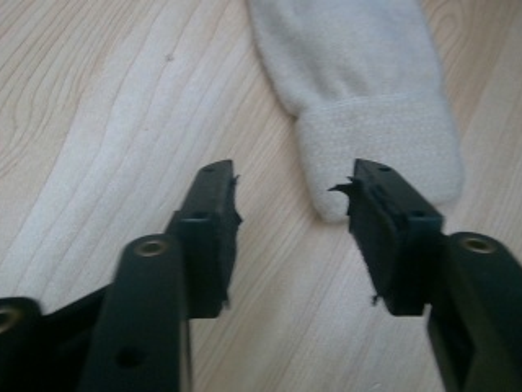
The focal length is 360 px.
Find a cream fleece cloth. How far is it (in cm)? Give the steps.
Position in the image: (351, 61)
Edge pixels: (293, 114), (440, 77)
Size in pixels = √((440 - 293)² + (114 - 77)²) = 152 px
Real size ≈ 7.6 cm
Depth = focal length · real size / size in pixels = 360 · 7.6 / 152 = 18.0 cm
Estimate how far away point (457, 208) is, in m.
0.175
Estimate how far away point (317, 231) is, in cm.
16.5
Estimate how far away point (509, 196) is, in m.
0.179
